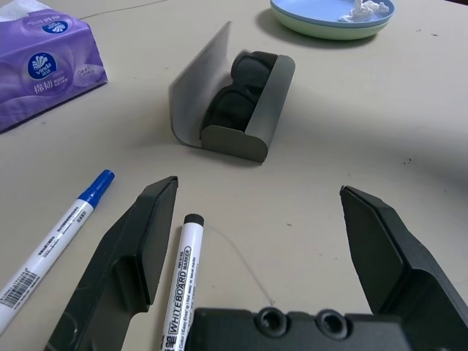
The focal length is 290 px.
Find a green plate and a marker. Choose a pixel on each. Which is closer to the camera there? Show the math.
Green plate: pixel (335, 33), depth ~ 41.0 cm
Marker: pixel (23, 283), depth ~ 16.0 cm
Depths: 16.0 < 41.0
Closer to the camera: marker
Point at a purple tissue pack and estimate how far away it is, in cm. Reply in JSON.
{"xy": [51, 63], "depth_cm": 26.2}
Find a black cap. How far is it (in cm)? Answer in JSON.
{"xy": [191, 219], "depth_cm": 19.3}
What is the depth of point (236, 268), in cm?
18.4
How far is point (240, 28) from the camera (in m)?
0.441
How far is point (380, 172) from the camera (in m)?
0.246
